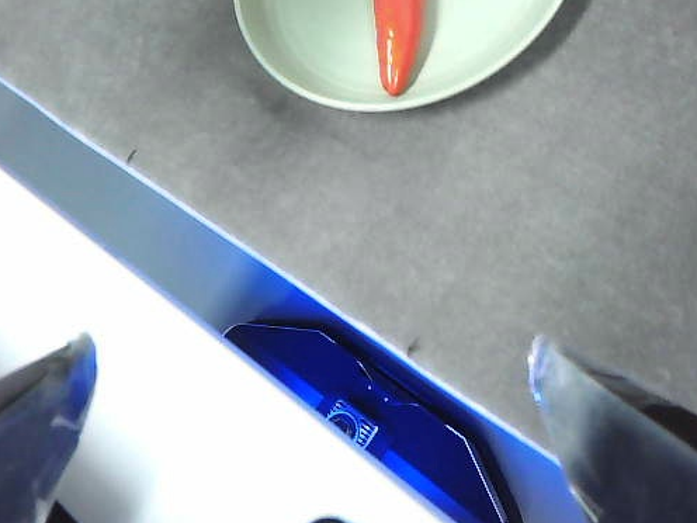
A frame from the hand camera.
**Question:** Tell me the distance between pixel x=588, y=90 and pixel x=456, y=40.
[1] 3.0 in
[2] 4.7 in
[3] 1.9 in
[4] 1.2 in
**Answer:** [1]

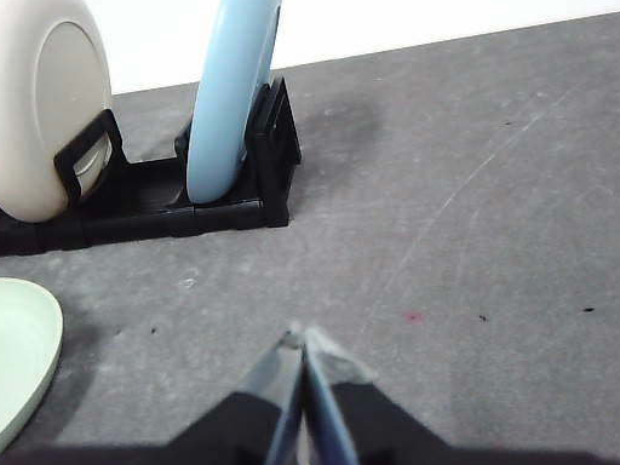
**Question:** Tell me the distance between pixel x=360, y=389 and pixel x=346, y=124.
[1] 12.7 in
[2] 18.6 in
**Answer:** [2]

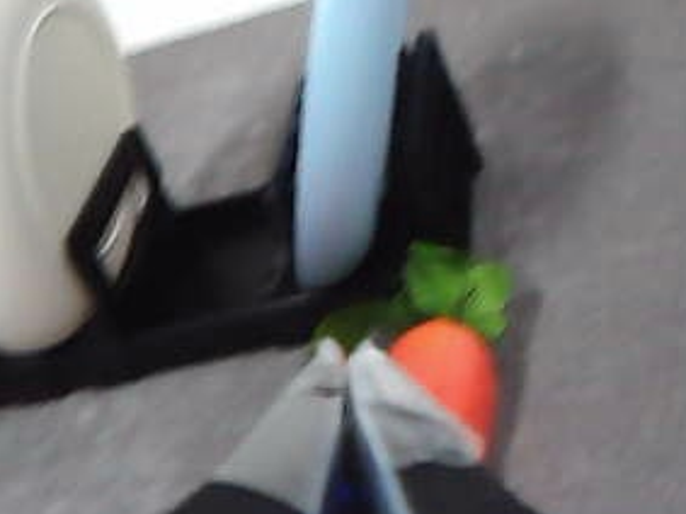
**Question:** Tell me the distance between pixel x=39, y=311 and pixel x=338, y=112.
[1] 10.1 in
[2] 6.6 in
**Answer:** [2]

